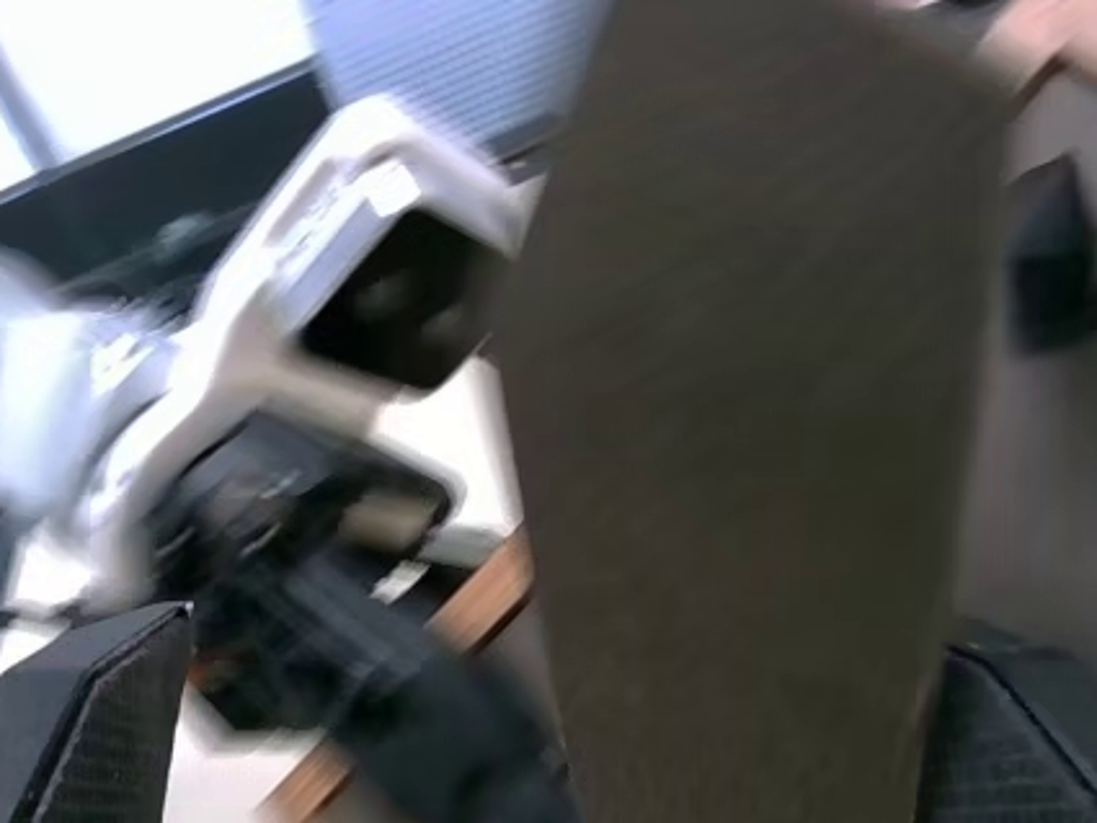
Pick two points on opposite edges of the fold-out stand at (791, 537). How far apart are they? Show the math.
True size ≈ 3.3 cm
Edge pixels: (522, 502), (952, 558)
Size in the image = √((952 − 522)² + (558 − 502)²) = 434 px
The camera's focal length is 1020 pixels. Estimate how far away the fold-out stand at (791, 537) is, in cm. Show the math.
Depth = focal length × true size ÷ size in the image = 1020 × 3.3 ÷ 434 = 7.8 cm
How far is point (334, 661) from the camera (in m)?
0.153
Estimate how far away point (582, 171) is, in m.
0.073
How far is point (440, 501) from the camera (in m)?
0.194
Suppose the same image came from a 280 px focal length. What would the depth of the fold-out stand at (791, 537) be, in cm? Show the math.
Depth = focal length × true size ÷ size in the image = 280 × 3.3 ÷ 434 = 2.1 cm
